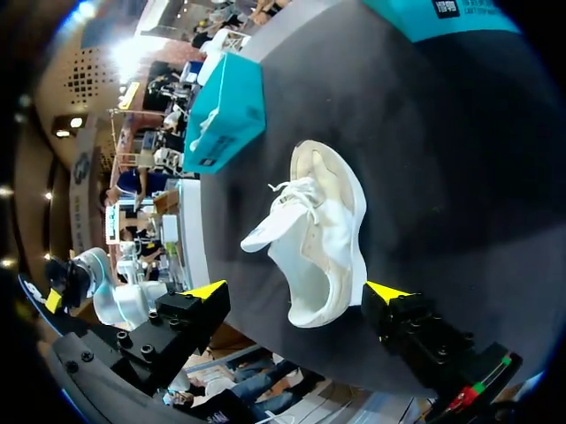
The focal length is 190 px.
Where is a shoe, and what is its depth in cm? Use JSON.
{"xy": [324, 234], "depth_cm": 22.8}
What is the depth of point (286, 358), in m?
0.42
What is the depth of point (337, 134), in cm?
30.3
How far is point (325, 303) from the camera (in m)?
0.23
